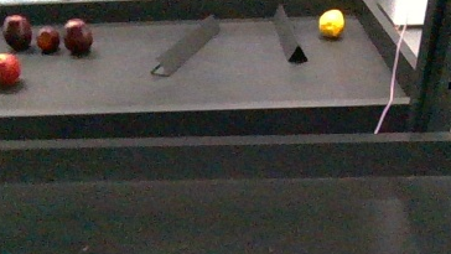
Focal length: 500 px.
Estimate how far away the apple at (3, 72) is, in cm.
112.1
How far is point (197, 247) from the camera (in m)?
0.689
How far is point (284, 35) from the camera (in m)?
1.351
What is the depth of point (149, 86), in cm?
112.5
